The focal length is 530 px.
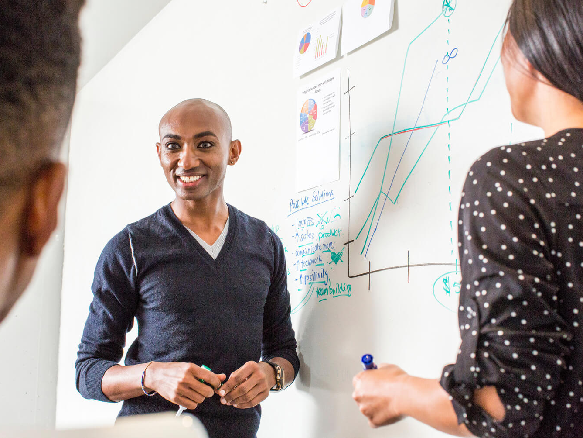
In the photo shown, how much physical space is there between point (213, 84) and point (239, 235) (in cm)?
91

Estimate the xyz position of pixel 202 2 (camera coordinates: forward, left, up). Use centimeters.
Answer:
(228, 39, 93)

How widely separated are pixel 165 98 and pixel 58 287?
1468mm

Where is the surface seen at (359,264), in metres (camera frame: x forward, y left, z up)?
(1.32, -0.17, -0.11)

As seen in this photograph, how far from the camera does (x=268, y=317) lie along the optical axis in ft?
4.74

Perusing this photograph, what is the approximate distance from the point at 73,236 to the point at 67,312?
1.49 feet

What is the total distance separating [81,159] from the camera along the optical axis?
10.2ft

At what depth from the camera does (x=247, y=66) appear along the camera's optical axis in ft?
6.19

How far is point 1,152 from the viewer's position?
25cm

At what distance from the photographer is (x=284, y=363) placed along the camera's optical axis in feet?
4.51

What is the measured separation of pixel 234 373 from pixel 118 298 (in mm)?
355

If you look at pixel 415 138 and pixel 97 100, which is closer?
pixel 415 138

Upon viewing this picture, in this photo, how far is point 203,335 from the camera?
49.8 inches

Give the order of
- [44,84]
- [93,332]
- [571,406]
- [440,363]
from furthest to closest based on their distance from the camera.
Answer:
1. [93,332]
2. [440,363]
3. [571,406]
4. [44,84]

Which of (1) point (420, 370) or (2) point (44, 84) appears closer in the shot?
(2) point (44, 84)

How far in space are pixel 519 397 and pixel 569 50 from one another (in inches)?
15.6

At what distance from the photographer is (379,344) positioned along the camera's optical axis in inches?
48.7

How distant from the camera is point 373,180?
1314mm

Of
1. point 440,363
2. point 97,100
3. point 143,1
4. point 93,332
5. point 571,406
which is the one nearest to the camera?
point 571,406

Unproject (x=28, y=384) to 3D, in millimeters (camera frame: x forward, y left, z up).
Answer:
(3107, 1569, -987)

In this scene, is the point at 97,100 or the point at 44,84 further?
the point at 97,100

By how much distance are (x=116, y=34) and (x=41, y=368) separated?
2.01 m

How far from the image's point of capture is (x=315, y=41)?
1538 mm
